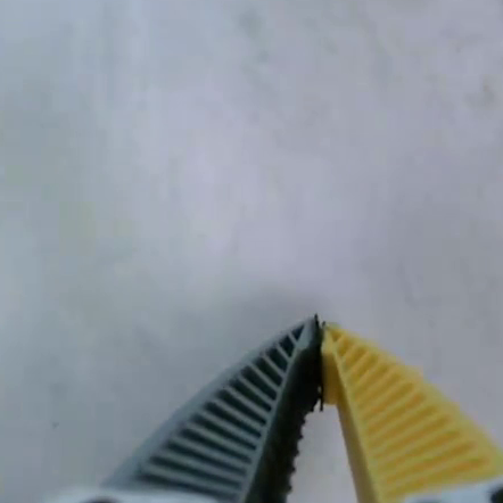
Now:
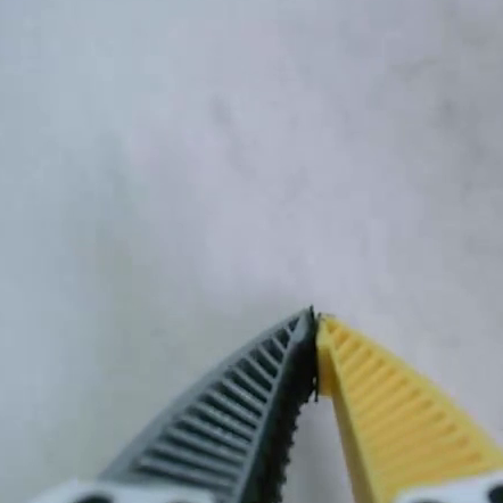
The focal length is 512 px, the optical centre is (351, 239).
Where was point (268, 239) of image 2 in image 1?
[265, 161]
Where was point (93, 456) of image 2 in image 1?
[6, 333]
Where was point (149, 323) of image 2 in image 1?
[107, 210]
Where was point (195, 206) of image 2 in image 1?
[192, 100]
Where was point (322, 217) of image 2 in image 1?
[329, 158]
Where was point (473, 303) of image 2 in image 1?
[457, 289]
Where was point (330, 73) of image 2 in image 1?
[380, 9]
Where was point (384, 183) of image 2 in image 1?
[403, 144]
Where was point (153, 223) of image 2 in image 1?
[139, 103]
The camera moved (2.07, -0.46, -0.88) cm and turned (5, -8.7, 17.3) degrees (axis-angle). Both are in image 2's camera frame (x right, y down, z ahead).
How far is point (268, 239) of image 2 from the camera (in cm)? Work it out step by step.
In image 1: (265, 161)
Lens distortion: small
Corrected for the turn = (265, 161) rotated by (-5, 8.7, -17.3) degrees = (331, 223)
Shift in x = 331 − 268 = 63 px
Pixels from centre = 331 − 351 = -20 px
Depth = (focal length × move right − pixels from centre × move ahead) / shift = (512 × 2.07 − (-20) × (-0.88)) / 63 = (1059.84 − 17.6) / 63 = 1042.24 / 63 = 16.5 cm
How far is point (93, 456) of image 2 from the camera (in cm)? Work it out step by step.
In image 1: (6, 333)
Lens distortion: small
Corrected for the turn = (6, 333) rotated by (-5, 8.7, -17.3) degrees = (147, 453)
Shift in x = 147 − 93 = 54 px
Pixels from centre = 147 − 351 = -204 px
Depth = (focal length × move right − pixels from centre × move ahead) / shift = (512 × 2.07 − (-204) × (-0.88)) / 54 = (1059.84 − 179.52) / 54 = 880.32 / 54 = 16.3 cm
